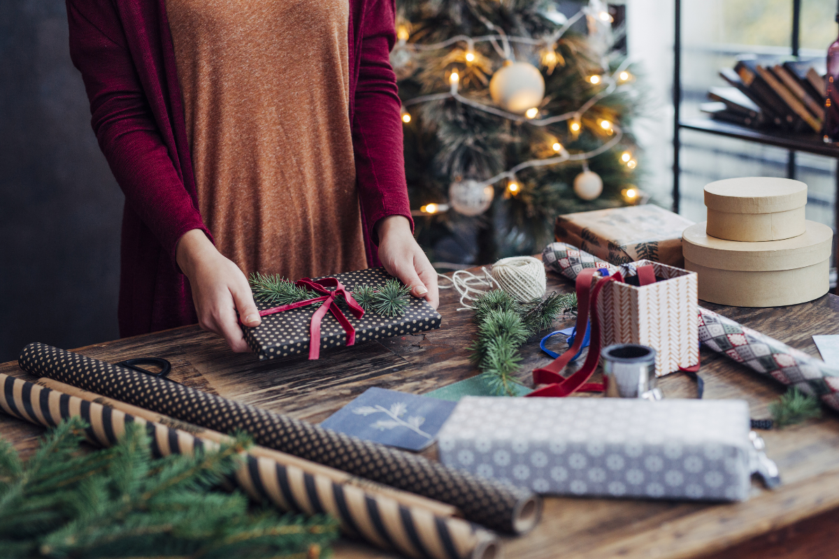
Input: If you measured the round kraft box near <759, 267> with a tape, what would you get along its longest side? Use a full sentence.
Output: The real-world length of the round kraft box near <759, 267> comes to approximately 22 centimetres.
Input: which is deeper the grey patterned gift box near <604, 446> or the round kraft box near <759, 267>
Use a full sentence.
Output: Measured from the camera, the farther of the grey patterned gift box near <604, 446> and the round kraft box near <759, 267> is the round kraft box.
Input: The grey patterned gift box near <604, 446>, length end to end? Use a full sentence.
Output: The longest visible dimension of the grey patterned gift box near <604, 446> is 34 centimetres.
